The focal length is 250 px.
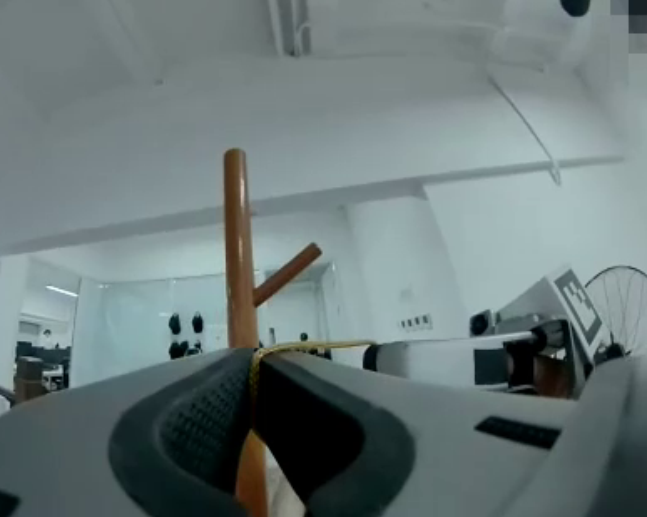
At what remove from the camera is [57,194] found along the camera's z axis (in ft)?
3.886

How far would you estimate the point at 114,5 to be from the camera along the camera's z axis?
835 mm

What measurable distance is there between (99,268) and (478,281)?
4.084 meters

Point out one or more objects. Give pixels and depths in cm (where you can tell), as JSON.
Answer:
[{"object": "cord", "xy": [301, 347]}, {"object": "rack pole", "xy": [234, 248], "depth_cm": 26.4}]

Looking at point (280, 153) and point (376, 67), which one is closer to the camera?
point (280, 153)

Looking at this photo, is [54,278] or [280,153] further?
[54,278]

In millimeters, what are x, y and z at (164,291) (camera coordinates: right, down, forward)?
(-2111, 517, 2981)

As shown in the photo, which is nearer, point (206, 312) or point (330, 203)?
point (330, 203)

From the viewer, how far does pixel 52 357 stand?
3335mm

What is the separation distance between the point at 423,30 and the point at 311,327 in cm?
476.7

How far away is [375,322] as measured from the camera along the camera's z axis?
8.859 ft

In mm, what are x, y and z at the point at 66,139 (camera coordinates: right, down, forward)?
(-2250, -1042, 1333)

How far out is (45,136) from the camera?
4.366ft

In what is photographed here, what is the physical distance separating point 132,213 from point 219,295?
2010 mm

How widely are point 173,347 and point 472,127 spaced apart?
3.688 meters

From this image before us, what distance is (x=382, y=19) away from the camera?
1.502m

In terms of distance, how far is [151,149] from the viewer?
1328 millimetres

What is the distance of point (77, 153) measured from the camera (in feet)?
4.257
